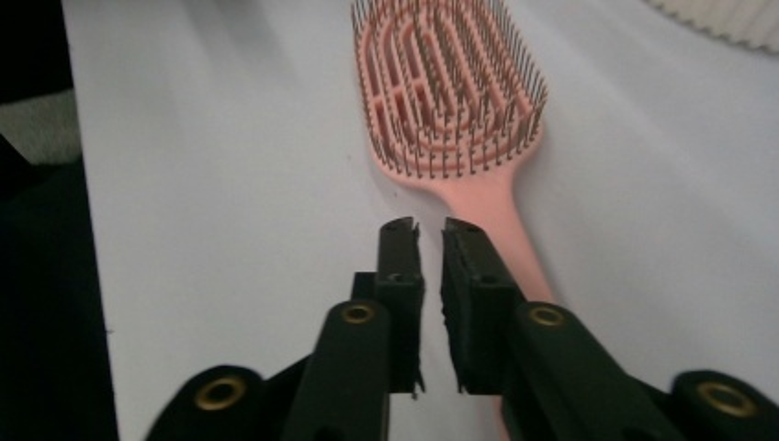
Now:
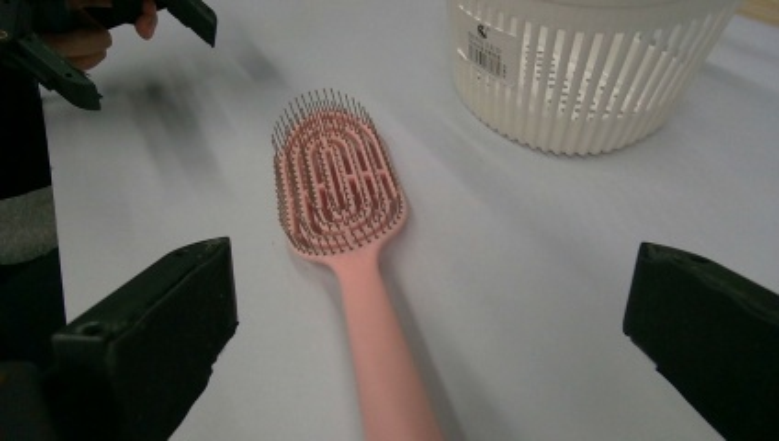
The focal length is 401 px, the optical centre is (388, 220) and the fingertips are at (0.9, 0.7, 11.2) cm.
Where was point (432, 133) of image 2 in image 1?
[572, 18]
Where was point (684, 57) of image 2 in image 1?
out of view
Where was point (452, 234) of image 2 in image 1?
[607, 162]
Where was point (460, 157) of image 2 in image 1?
[614, 53]
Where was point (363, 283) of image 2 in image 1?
[493, 221]
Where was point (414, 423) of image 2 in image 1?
out of view
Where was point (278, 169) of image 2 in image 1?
[358, 56]
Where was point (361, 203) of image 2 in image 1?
[479, 108]
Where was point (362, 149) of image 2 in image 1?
[477, 36]
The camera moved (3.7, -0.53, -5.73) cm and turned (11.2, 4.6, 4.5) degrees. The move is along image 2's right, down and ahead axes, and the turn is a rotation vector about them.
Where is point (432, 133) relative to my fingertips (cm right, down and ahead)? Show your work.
Match in image 1: (572, 18)
Lens distortion: small
Corrected for the turn = (572, 18) rotated by (-11.2, -4.6, -4.5) degrees = (511, 102)
Shift in x = 511 - 432 = 79 px
Pixels from centre = 511 - 388 = 123 px
Depth = (focal length * move right - pixels from centre * move ahead) / shift = (401 * 3.7 - 123 * (-5.73)) / 79 = (1483.7 - (-704.79)) / 79 = 2188.49 / 79 = 27.7 cm
Right of the camera = (x - centre x) * depth / focal length = (432 - 388) * 27.7 / 401 = 3.0 cm
Down from the camera = (y - centre y) * depth / focal length = (133 - 220) * 27.7 / 401 = -6.0 cm
From the fingertips = (right, down, depth) - fingertips = (3.0, -6.0, 27.7) - (0.9, 0.7, 11.2) = (2.1, -6.7, 16.5) cm
Between the fingers? no
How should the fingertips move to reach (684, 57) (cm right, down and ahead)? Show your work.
Match in image 1: out of view, so can't triangulate
Estimated depth: about 19.0 cm
Right of the camera: about 14.2 cm
Down from the camera: about -7.8 cm
From the fingertips = (right, down, depth) - fingertips = (14.2, -7.8, 19.0) - (0.9, 0.7, 11.2) = (13.3, -8.5, 7.8) cm
Between the fingers? no
